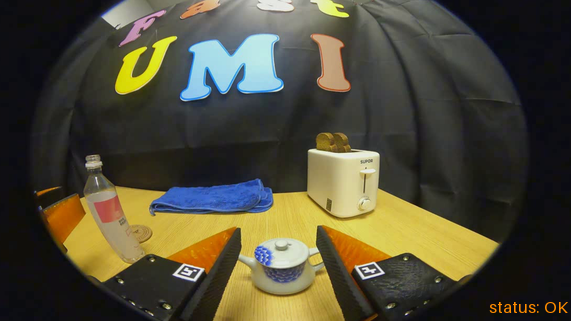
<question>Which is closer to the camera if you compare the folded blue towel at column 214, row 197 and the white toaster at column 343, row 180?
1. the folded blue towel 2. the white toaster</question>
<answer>2</answer>
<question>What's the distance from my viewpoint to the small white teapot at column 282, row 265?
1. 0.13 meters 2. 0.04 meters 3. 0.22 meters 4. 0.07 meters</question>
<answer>1</answer>
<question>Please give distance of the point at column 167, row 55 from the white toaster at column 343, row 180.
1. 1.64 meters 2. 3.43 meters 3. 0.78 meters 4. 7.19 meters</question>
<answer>3</answer>
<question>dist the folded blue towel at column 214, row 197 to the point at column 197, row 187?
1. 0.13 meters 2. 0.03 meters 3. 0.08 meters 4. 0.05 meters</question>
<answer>1</answer>
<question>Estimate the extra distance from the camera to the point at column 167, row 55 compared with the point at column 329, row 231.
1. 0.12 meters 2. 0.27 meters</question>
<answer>2</answer>
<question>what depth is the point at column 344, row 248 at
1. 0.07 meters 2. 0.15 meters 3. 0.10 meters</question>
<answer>3</answer>
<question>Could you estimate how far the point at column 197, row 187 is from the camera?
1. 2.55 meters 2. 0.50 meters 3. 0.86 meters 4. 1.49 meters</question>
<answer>2</answer>
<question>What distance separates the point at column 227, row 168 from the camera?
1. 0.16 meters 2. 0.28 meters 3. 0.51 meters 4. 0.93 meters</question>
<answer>3</answer>
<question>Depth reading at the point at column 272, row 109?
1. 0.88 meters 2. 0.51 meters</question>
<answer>2</answer>
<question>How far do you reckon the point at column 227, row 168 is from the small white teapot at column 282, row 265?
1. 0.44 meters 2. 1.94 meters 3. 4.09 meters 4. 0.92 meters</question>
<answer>1</answer>
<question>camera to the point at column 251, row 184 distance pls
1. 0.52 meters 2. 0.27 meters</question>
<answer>1</answer>
